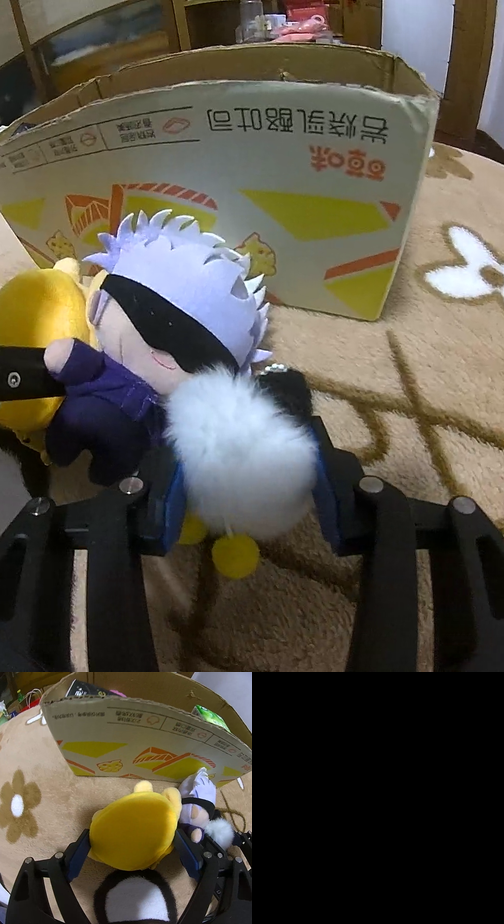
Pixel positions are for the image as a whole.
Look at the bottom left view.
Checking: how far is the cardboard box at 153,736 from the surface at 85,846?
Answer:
I get 4.0 inches.
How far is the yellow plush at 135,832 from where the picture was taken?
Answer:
3.7 inches from the camera.
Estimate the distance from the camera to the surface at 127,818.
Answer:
About 3.7 inches from the camera.
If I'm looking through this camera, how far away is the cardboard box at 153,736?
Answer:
About 3.0 inches.
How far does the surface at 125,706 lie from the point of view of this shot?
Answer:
Close to 2.0 inches.
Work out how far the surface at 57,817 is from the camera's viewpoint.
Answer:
The surface at 57,817 sits about 5.1 inches away.
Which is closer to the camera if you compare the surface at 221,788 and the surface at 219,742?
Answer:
The surface at 219,742 is closer to the camera.
